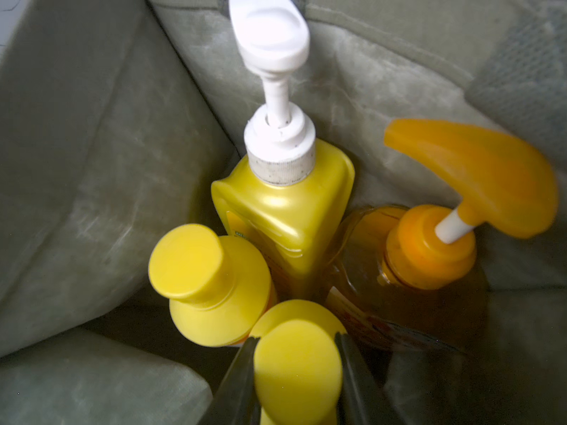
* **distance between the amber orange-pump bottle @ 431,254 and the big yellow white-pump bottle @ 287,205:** 2.7 in
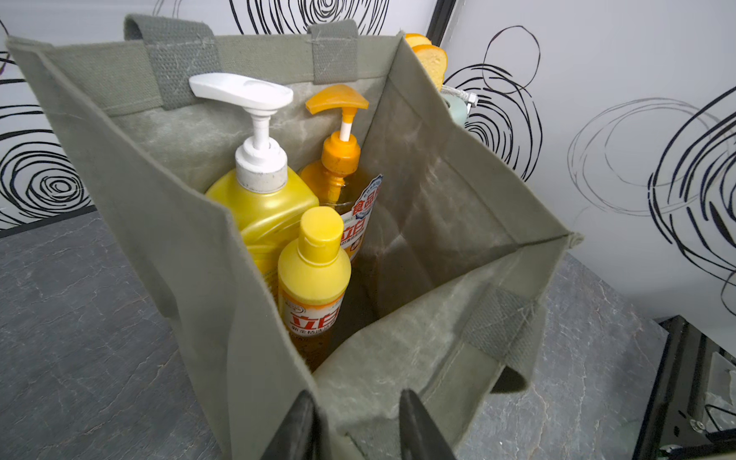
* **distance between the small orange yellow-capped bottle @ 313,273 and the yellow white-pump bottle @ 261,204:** 2.4 in
